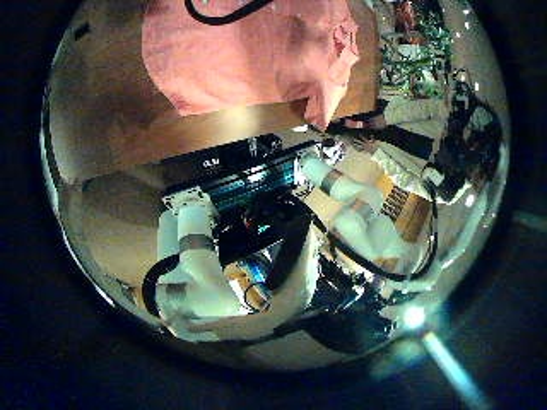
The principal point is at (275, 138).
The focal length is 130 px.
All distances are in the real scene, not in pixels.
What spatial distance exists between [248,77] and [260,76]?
0.094ft

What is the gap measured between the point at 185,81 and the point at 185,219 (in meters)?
0.34

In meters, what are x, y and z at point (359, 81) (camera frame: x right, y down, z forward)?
(0.363, -0.247, 0.465)

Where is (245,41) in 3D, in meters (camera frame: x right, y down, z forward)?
(-0.062, -0.199, 0.224)

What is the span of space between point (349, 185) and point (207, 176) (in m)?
0.44

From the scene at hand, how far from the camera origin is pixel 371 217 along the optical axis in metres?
0.25

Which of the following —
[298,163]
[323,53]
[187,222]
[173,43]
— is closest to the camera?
[173,43]

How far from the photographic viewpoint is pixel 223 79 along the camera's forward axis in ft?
0.76

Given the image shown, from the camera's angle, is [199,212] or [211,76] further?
[199,212]

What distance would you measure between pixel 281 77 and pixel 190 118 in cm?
22.3

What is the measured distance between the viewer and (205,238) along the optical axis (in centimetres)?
23.7

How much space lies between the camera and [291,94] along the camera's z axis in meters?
0.33

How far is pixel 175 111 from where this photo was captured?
206mm

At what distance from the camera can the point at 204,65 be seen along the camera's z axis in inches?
8.00

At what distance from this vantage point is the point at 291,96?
1.071ft

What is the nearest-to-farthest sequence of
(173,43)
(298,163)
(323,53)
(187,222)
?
(173,43)
(187,222)
(323,53)
(298,163)

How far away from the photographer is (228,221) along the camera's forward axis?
419mm

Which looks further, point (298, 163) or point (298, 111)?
point (298, 163)

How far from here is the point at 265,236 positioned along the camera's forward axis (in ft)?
1.21

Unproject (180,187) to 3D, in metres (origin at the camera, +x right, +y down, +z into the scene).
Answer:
(-0.283, 0.145, 0.314)

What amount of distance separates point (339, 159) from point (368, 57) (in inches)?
59.81

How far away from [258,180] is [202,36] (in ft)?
1.40

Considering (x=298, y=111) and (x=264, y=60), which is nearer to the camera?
(x=264, y=60)
